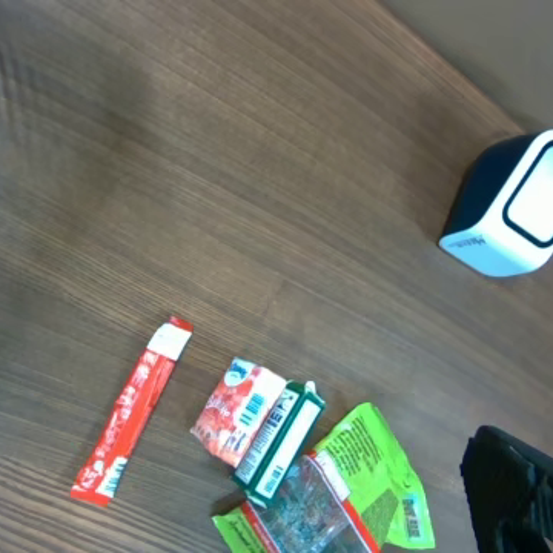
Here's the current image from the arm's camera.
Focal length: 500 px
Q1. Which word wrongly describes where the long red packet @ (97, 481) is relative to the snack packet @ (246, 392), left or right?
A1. right

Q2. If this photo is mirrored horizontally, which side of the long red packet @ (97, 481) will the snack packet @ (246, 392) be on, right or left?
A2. left

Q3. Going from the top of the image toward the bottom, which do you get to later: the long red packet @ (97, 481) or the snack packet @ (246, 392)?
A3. the long red packet

